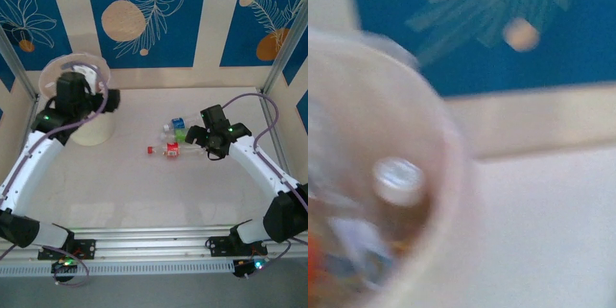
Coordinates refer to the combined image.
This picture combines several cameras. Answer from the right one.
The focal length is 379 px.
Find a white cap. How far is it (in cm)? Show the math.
Location: (397, 177)
Edge pixels: (375, 182), (424, 182)
Apparent size = 424 - 375 = 49 px
Actual size: about 3.5 cm
Distance from the camera = focal length * actual size / apparent size = 379 * 3.5 / 49 = 27.1 cm
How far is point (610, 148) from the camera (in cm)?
65.2
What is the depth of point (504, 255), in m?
0.51
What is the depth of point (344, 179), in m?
0.35
